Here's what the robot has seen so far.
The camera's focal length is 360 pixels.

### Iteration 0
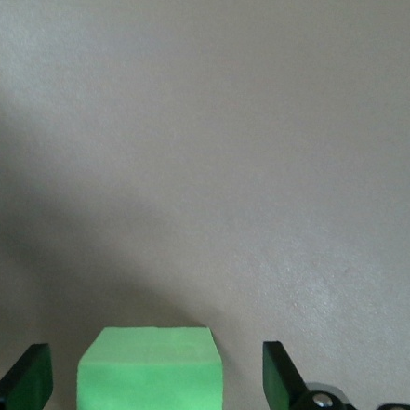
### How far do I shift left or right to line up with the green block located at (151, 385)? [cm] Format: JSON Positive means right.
{"right_cm": -0.2}


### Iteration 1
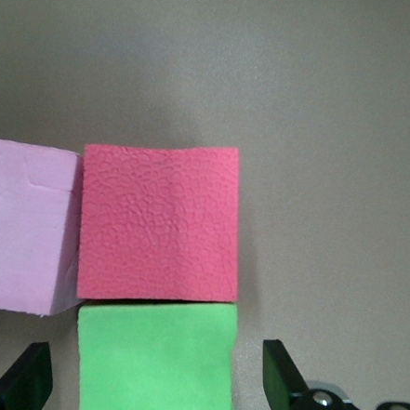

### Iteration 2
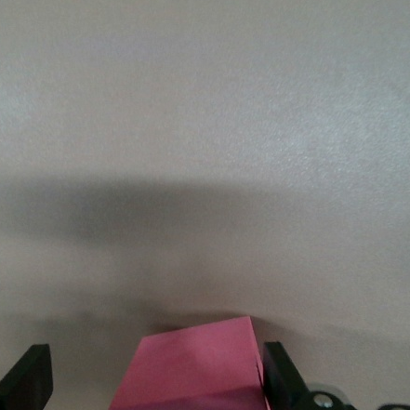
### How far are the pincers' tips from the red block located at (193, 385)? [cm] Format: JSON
{"result_cm": 3.3}

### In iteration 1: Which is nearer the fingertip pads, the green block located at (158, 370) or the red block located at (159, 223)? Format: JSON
{"result": "green block"}

